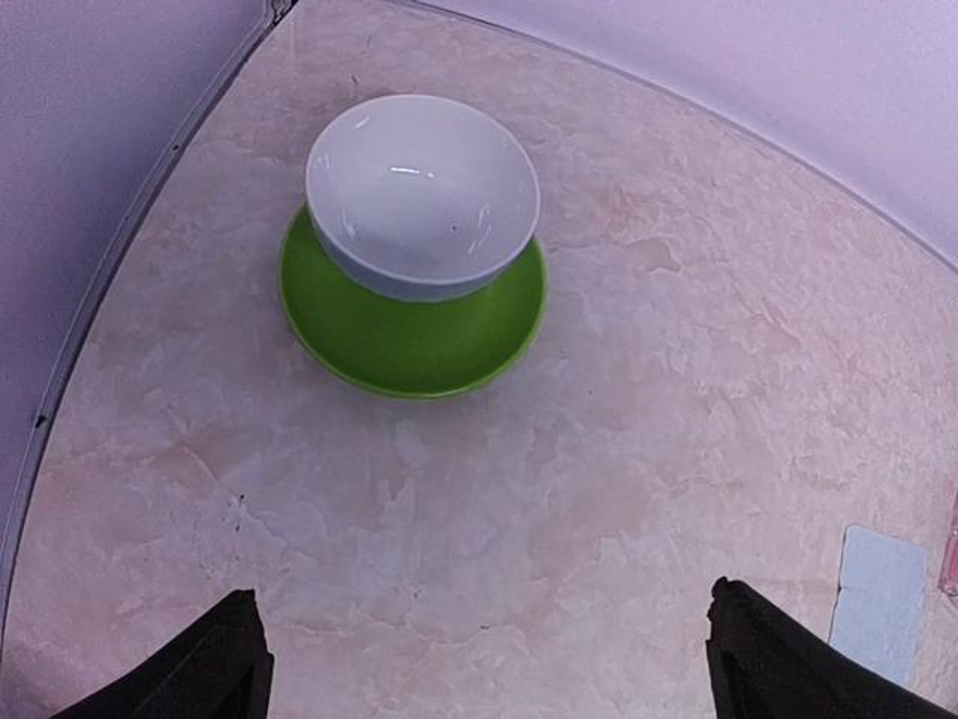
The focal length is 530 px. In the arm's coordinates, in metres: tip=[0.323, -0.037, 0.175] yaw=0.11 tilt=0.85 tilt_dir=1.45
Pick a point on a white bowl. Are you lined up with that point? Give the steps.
White bowl: pixel (424, 187)
Spot straight below the gripper: (401, 581)
Gap right in the picture ~ 0.004 m
Gap up in the picture ~ 0.209 m
Picture right, in the arm's axes = (cos(yaw), sin(yaw)) = (cos(0.11), sin(0.11)) = (0.994, 0.110)
Picture up, in the arm's axes = (-sin(yaw), cos(yaw)) = (-0.110, 0.994)
Move = gap right * picture right + gap up * picture up = 0.004 * (0.994, 0.110) + 0.209 * (-0.110, 0.994) = (-0.019, 0.208) m
Goal = tip + move = (0.323, -0.037) + (-0.019, 0.208) = (0.304, 0.171) m
Length of the move = sqrt((-0.019)**2 + 0.208**2) = 0.209 m
Lined up (within 0.02 m)? 0.209 >= 0.02, so no
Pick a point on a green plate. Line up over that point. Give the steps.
Green plate: pixel (394, 348)
Spot straight below the gripper: (401, 581)
Gap right in the picture ~ -0.006 m
Gap up in the picture ~ 0.121 m
Picture right, in the arm's axes = (cos(yaw), sin(yaw)) = (cos(0.11), sin(0.11)) = (0.994, 0.110)
Picture up, in the arm's axes = (-sin(yaw), cos(yaw)) = (-0.110, 0.994)
Move = gap right * picture right + gap up * picture up = -0.006 * (0.994, 0.110) + 0.121 * (-0.110, 0.994) = (-0.019, 0.120) m
Goal = tip + move = (0.323, -0.037) + (-0.019, 0.120) = (0.304, 0.083) m
Length of the move = sqrt((-0.019)**2 + 0.120**2) = 0.121 m
Lined up before moving (within 0.02 m)? 0.121 >= 0.02, so no
